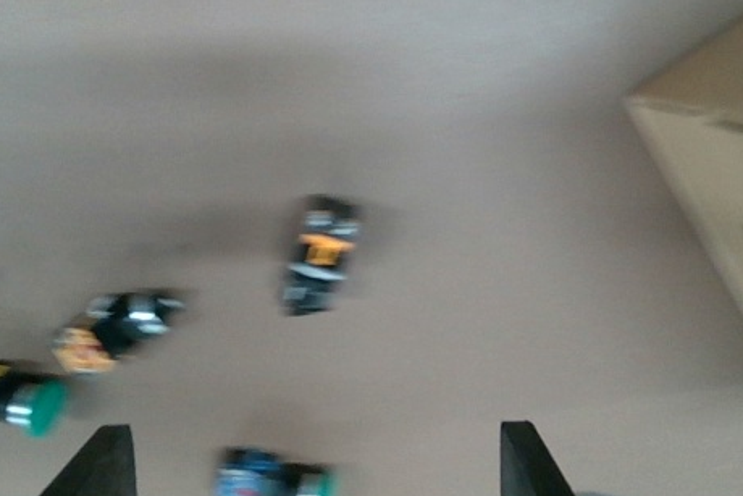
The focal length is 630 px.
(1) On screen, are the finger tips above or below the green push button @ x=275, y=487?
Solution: Above.
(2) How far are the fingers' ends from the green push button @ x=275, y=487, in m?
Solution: About 0.297 metres.
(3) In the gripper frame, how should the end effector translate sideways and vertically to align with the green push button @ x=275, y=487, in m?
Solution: 0.044 metres left, 0.162 metres down.
